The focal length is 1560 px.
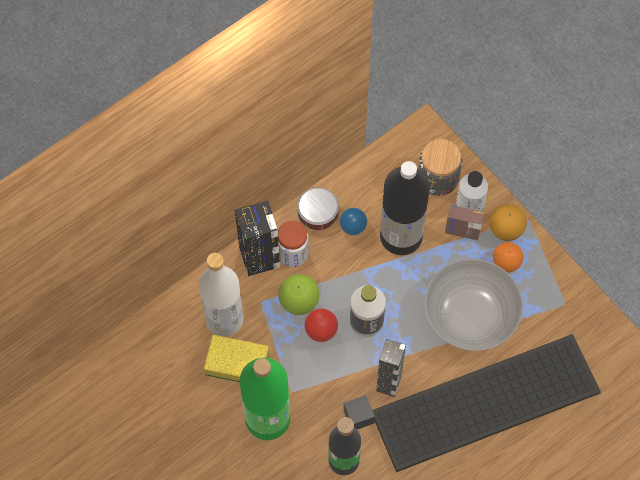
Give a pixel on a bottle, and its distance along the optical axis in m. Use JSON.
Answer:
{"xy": [367, 311], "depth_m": 3.005}

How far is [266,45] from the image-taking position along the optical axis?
3096mm

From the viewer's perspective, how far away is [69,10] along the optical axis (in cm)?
423.3

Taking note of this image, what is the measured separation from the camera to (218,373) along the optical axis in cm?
305.2

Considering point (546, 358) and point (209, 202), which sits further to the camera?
point (209, 202)

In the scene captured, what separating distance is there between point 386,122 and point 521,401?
48.92 inches

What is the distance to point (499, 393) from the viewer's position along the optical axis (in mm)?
3047

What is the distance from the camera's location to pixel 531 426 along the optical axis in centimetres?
303.7

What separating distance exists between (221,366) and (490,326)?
54.3 centimetres

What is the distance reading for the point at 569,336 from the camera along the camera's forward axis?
3.097 m

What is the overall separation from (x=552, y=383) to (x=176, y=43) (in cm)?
162.9

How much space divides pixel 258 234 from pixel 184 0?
142.4 centimetres

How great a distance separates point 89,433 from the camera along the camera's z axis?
9.953 ft

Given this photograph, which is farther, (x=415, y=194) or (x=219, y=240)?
(x=219, y=240)

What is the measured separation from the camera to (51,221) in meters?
3.062

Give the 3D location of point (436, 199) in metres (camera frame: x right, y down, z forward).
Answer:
(0.242, -0.084, 3.235)

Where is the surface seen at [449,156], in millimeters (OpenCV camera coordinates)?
(263, -169, 3159)
